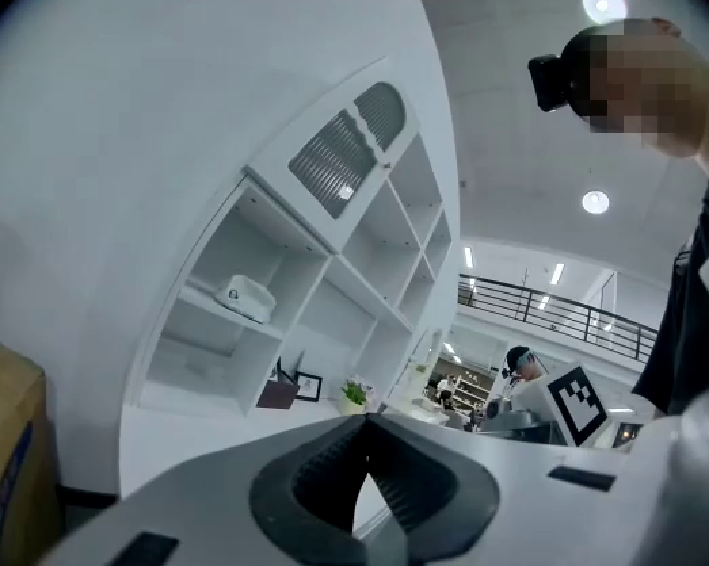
Can you tell how far the pack located at <247, 294> is from the camera? 431 mm
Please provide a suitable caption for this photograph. A wide-angle gripper view of a white shelving unit in a bright indoor space, with people wearing head-mounted devices nearby.
In this image, which is closer: the surface at <401, 421> or the surface at <467, 447>? the surface at <467, 447>
What depth would a depth sensor at the camera report for the surface at <449, 362>? 5213 mm
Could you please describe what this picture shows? The picture shows a dark gripper in front of a tilted white shelving unit holding a few items, including a potted plant, while a person with a blurred face stands at the right and a railed upper level is visible in the background.
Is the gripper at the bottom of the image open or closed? The gripper appears to be partly open, with a gap visible between its jaws.
